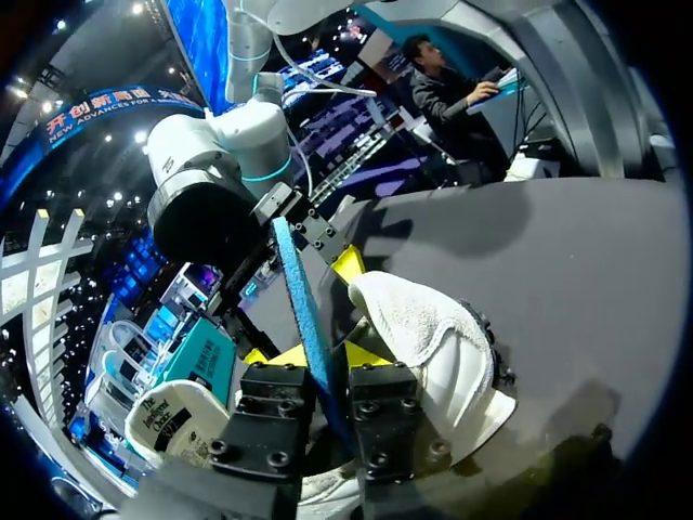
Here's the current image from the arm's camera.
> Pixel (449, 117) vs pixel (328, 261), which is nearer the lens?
pixel (328, 261)
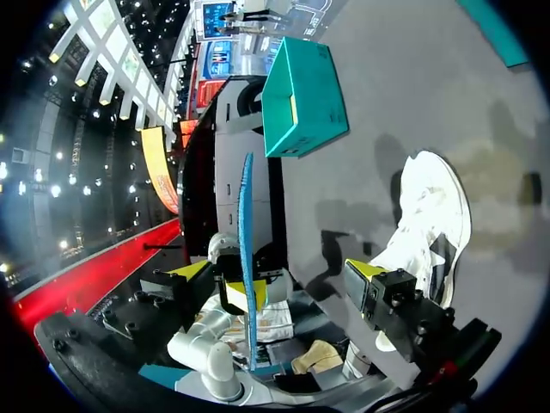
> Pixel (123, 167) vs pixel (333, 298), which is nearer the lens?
pixel (333, 298)
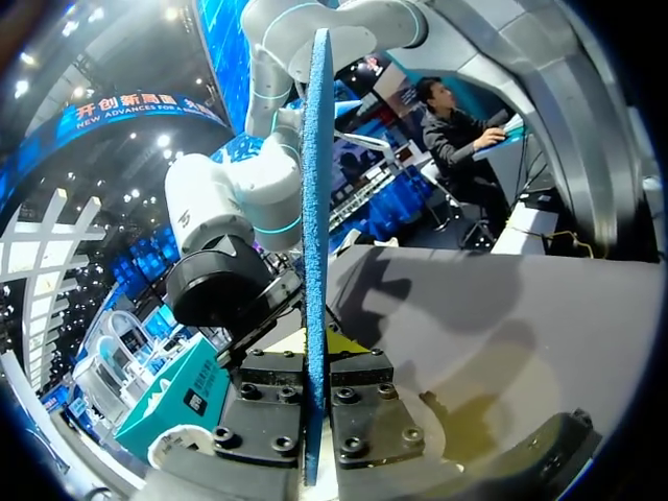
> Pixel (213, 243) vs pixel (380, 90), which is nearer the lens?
pixel (213, 243)
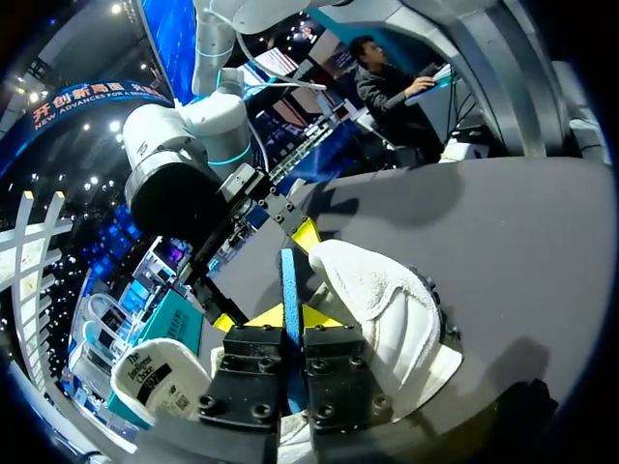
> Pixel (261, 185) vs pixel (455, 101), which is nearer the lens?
pixel (261, 185)
